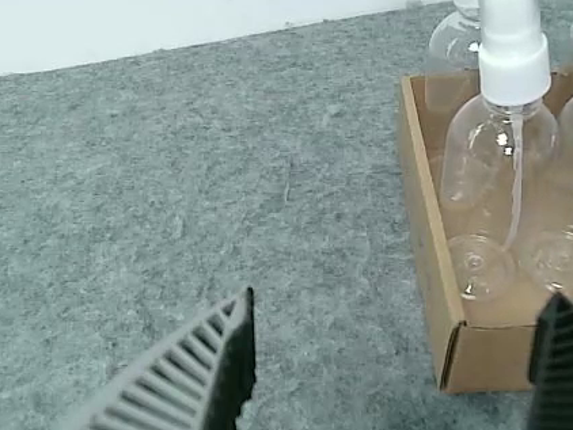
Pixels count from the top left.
Operator: Please report the distance between the lens and the surface at (x=420, y=235). Give it in meters.
Robot: Around 0.312 metres
Operator: Can you tell me which is farther away, the surface at (x=158, y=398) or the surface at (x=44, y=94)?
Robot: The surface at (x=44, y=94)
Operator: Give me the range from the camera to the surface at (x=321, y=410). Give it in meters.
Robot: Around 0.288 metres
